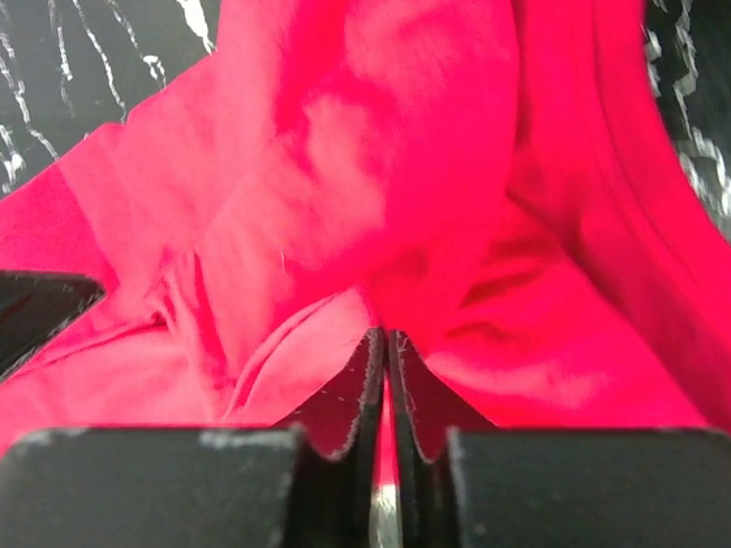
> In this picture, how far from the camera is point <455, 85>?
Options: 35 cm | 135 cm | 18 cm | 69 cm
18 cm
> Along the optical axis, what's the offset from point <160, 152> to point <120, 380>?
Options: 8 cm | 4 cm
8 cm
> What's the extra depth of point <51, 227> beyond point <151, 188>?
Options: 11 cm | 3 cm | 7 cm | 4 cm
7 cm
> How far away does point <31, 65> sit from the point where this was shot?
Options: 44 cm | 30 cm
30 cm
